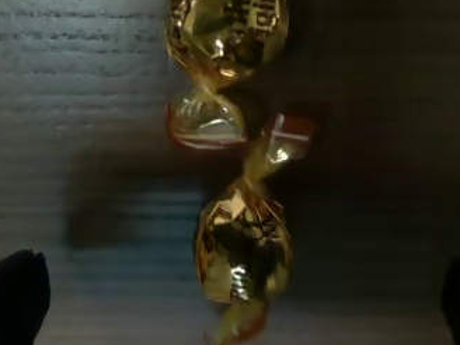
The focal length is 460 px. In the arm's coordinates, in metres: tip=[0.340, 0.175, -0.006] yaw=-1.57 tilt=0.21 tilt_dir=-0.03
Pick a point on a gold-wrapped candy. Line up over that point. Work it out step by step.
Gold-wrapped candy: at (244, 246)
Spot straight below the gripper: (251, 256)
Error right in the picture ≈ -0.001 m
Error up in the picture ≈ 0.004 m
Picture right, in the arm's axes = (cos(yaw), sin(yaw)) = (cos(-1.57), sin(-1.57)) = (0.001, -1.000)
Picture up, in the arm's axes = (-sin(yaw), cos(yaw)) = (1.000, 0.001)
Move = error right × picture right + error up × picture up = -0.001 × (0.001, -1.000) + 0.004 × (1.000, 0.001) = (0.004, 0.001) m
Goal = tip + move = (0.340, 0.175) + (0.004, 0.001) = (0.344, 0.176) m
Distance to move = √(0.004² + 0.001²) = 0.004 m
Lined up before the move (within 0.02 m)? 0.004 < 0.02, so yes
